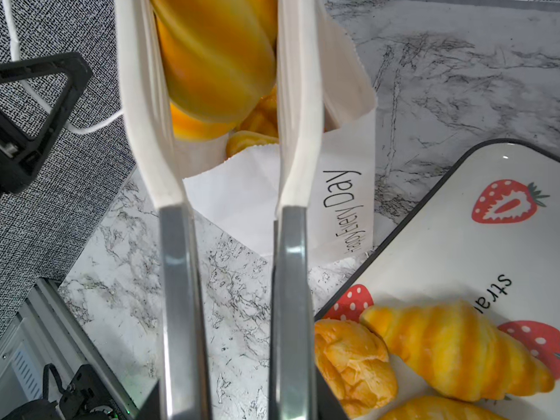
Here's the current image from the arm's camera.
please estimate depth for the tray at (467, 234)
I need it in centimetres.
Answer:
34.5 cm
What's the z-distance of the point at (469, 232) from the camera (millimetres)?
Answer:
345 mm
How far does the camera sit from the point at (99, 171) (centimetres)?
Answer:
55.1 cm
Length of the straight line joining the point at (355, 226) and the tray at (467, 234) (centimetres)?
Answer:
16.8 cm
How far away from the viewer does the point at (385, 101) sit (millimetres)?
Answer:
432 mm
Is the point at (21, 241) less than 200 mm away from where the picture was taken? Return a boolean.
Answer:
false
